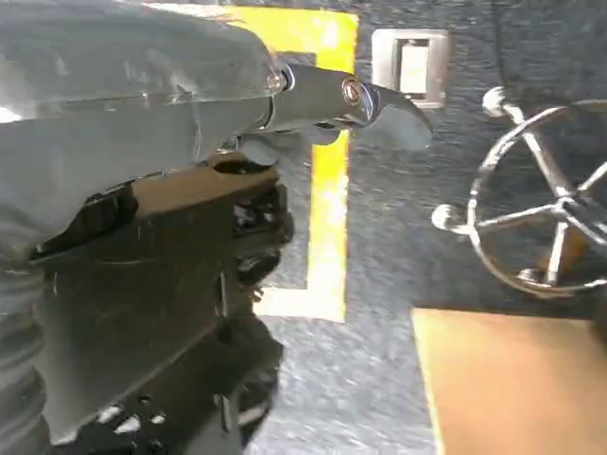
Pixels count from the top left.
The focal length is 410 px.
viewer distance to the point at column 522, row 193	51 centimeters
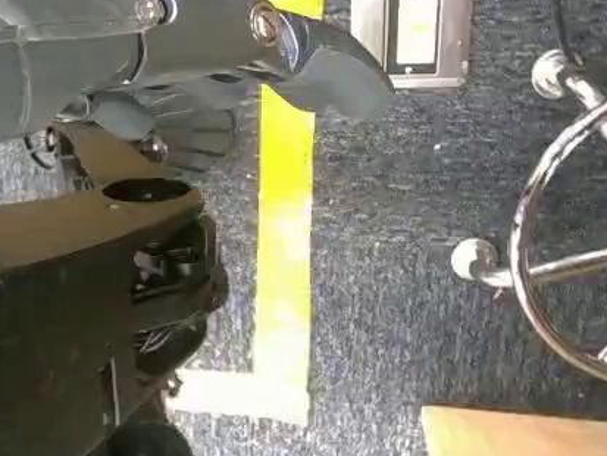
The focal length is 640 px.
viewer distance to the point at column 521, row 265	48 centimeters
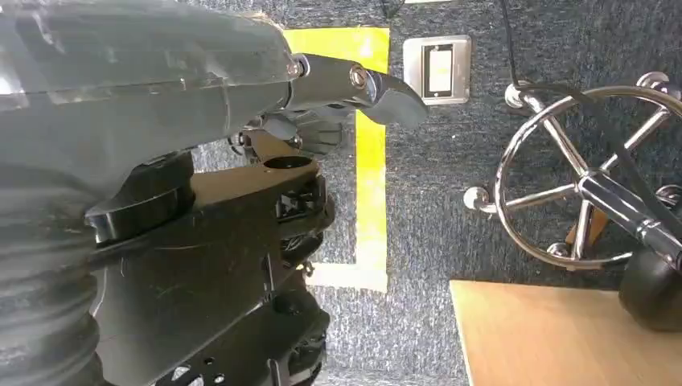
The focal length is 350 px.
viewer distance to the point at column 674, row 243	33 centimeters
